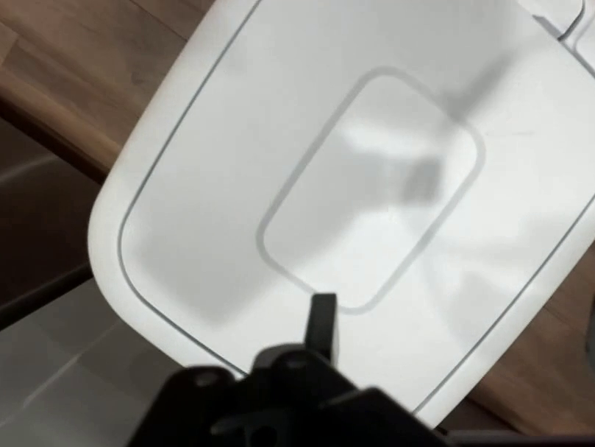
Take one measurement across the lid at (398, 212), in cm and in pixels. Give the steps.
Physical size ≈ 26.1 cm
Endpoints: (214, 64), (511, 303)
Size in pixels = sqrt((511 - 214)^2 + (303 - 64)^2) = 381 px
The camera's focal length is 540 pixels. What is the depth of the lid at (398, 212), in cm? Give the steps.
Distance = focal length * physical size / size in pixels = 540 * 26.1 / 381 = 37.0 cm
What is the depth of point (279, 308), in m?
0.394
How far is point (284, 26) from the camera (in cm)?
36.1
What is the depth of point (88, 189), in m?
0.804
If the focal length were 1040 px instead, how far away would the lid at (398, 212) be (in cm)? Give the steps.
Distance = focal length * physical size / size in pixels = 1040 * 26.1 / 381 = 71.2 cm
